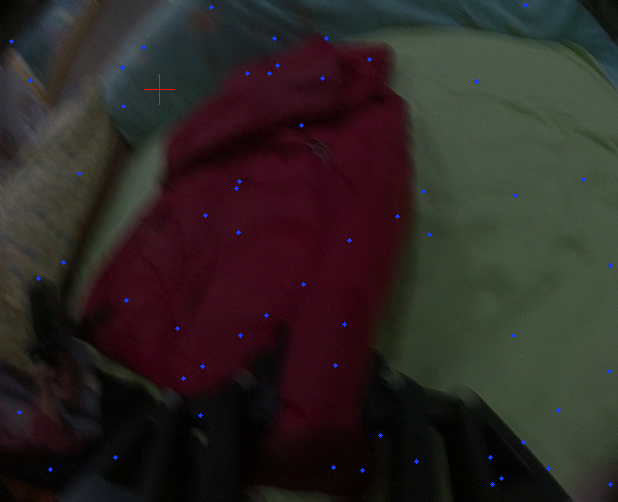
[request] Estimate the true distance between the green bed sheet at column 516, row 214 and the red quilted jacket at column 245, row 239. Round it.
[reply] 23 cm
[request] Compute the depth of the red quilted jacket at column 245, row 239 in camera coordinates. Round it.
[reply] 24 cm
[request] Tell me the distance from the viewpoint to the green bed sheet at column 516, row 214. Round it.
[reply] 13 cm
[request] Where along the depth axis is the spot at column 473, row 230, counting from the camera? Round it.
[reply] 15 cm
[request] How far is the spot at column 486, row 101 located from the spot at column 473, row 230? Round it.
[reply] 19 cm
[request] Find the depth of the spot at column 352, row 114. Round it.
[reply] 27 cm
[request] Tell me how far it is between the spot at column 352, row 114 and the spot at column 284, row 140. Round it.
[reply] 9 cm
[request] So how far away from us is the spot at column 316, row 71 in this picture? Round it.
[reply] 29 cm
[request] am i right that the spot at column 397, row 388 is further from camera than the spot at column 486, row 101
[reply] no
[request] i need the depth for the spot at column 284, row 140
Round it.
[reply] 28 cm
